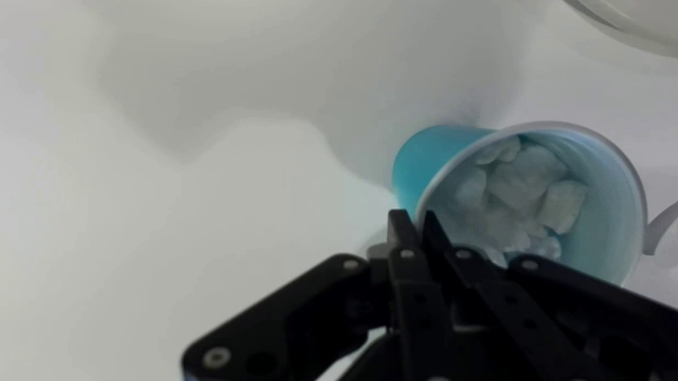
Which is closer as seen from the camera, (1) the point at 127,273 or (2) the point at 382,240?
(2) the point at 382,240

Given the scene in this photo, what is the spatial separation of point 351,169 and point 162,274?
174 mm

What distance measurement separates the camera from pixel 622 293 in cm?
10.7

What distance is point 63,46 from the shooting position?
0.277 metres

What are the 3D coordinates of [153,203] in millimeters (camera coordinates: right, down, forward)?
(-140, 10, 304)

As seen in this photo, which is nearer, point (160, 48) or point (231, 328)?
point (231, 328)

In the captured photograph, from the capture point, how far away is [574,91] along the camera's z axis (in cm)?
25.0

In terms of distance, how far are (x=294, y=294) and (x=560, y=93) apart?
225 millimetres

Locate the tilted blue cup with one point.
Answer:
[429, 154]

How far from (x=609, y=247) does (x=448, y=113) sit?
12.5cm

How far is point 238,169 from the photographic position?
0.288 m

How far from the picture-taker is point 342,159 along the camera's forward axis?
0.911 ft

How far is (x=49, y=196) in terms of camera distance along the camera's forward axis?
1.023ft

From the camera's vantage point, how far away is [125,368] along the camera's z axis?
0.351 meters

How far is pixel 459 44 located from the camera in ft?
0.816

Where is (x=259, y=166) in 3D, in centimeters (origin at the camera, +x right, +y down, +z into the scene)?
(-5.7, -1.7, 28.6)

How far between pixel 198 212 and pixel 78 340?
17.2 cm

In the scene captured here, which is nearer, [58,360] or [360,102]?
[360,102]
